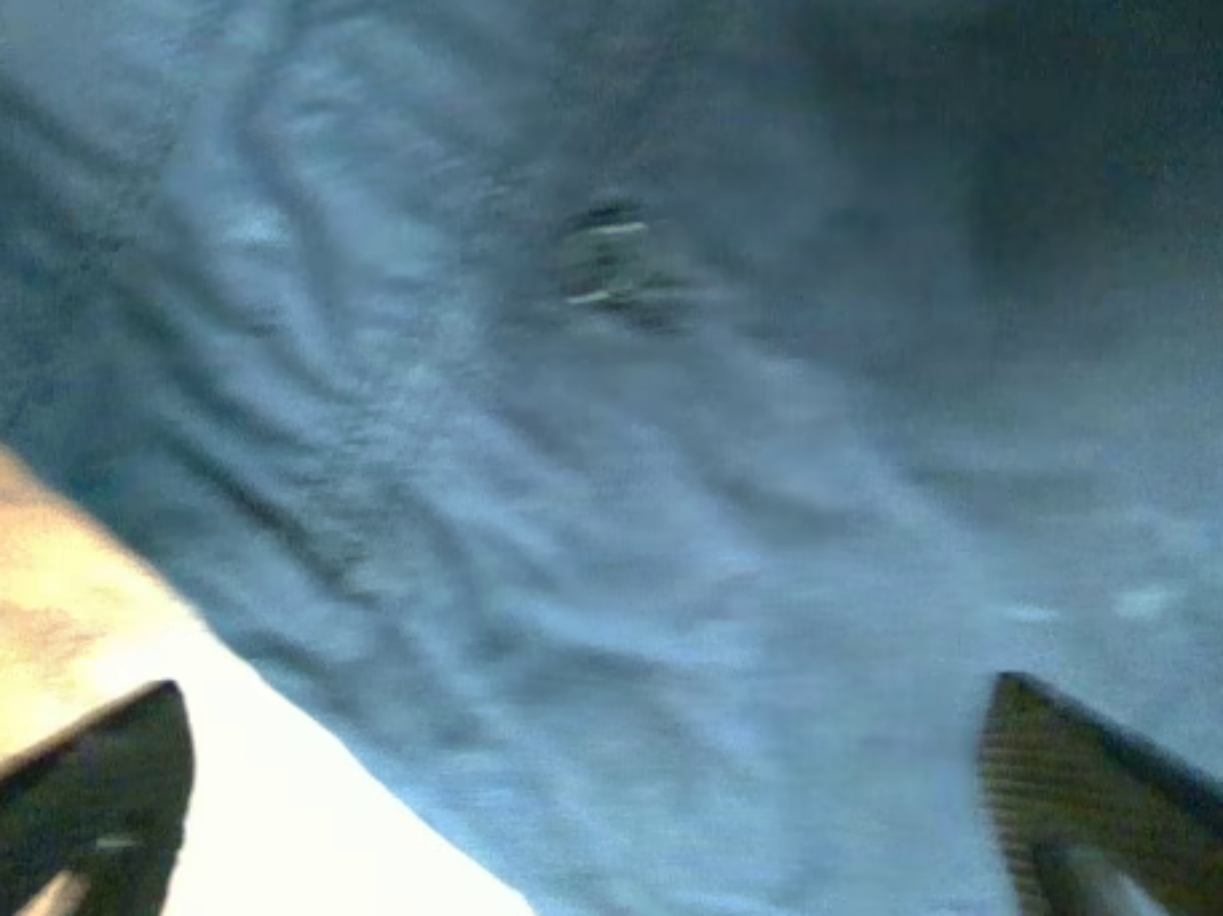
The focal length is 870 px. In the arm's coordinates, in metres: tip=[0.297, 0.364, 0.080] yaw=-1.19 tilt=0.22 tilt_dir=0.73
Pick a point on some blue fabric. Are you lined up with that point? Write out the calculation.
Blue fabric: at (646, 563)
Where the gripper would land: (616, 499)
Gap right in the picture ≈ 0.006 m
Gap up in the picture ≈ -0.014 m
Picture right, in the arm's axes = (cos(yaw), sin(yaw)) = (cos(-1.19), sin(-1.19)) = (0.372, -0.928)
Picture up, in the arm's axes = (-sin(yaw), cos(yaw)) = (0.928, 0.372)
Move = gap right × picture right + gap up × picture up = 0.006 × (0.372, -0.928) + (-0.014) × (0.928, 0.372) = (-0.011, -0.011) m
New position = tip + move = (0.297, 0.364) + (-0.011, -0.011) = (0.286, 0.353) m
Length of the move = √((-0.011)² + (-0.011)²) = 0.016 m
Lined up (within 0.02 m)? 0.016 < 0.02, so yes
